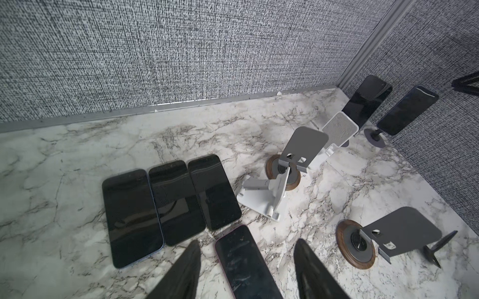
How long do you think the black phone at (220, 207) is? 5.7 inches.
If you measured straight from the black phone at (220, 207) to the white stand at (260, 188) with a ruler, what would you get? 3.4 inches.
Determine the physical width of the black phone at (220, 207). 2.7 inches.
